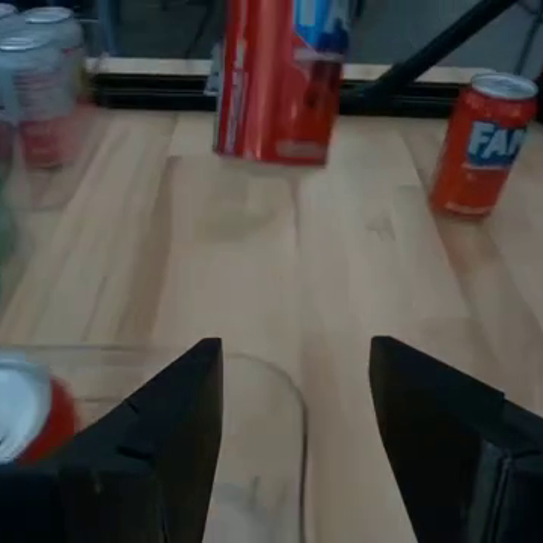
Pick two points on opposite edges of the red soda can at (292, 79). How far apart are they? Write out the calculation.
Actual size: about 6.3 cm
Endpoints: (222, 72), (338, 84)
Apparent size = sqrt((338 - 222)^2 + (84 - 72)^2) = 117 px
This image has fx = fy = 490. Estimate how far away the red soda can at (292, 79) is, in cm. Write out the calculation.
Distance = focal length * actual size / apparent size = 490 * 6.3 / 117 = 26.4 cm
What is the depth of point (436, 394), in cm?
7.5
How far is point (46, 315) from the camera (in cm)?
37.8
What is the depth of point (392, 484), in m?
0.29
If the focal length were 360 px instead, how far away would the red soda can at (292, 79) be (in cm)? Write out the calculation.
Distance = focal length * actual size / apparent size = 360 * 6.3 / 117 = 19.4 cm
